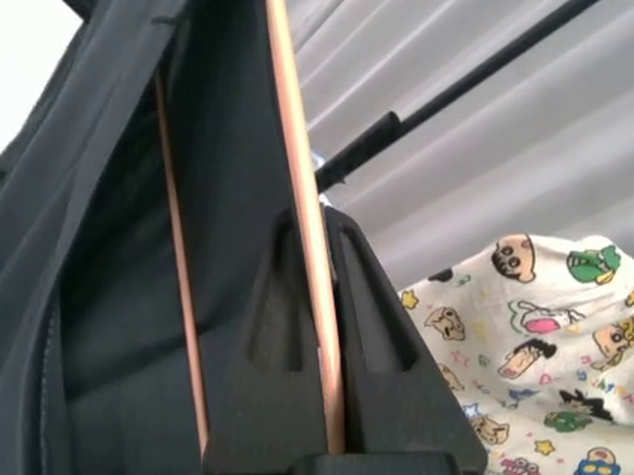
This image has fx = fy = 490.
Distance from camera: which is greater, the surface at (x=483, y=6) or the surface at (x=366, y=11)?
the surface at (x=366, y=11)
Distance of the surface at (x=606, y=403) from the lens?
55.2 centimetres
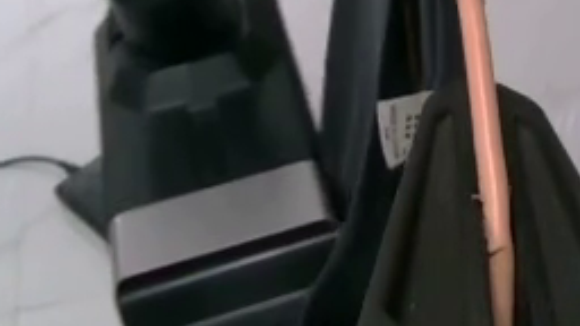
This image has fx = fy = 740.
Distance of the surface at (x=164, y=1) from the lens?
53.2 centimetres
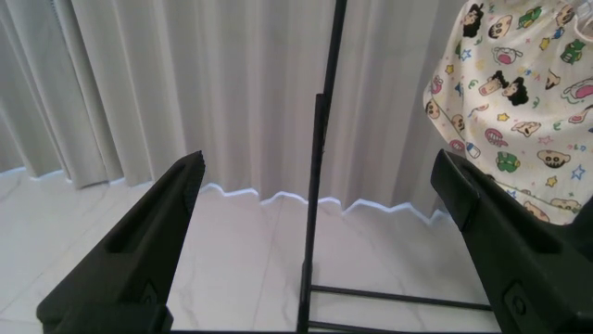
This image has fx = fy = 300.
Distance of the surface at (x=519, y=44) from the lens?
61.8 centimetres
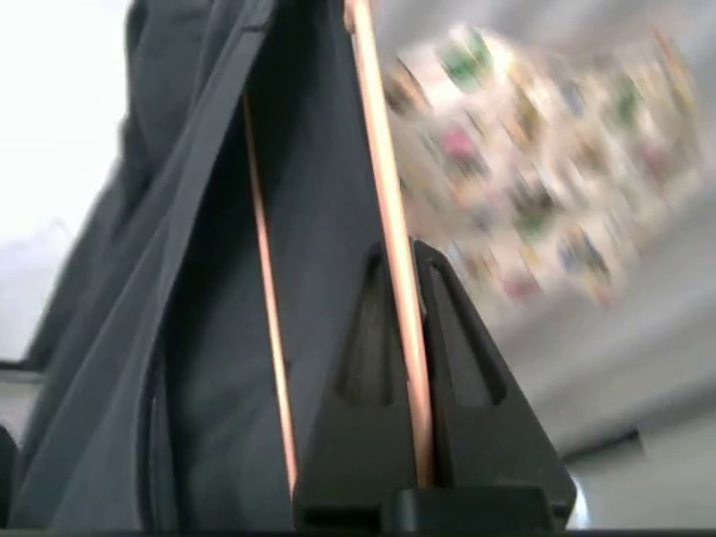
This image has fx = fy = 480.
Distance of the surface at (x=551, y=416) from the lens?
134.3 centimetres
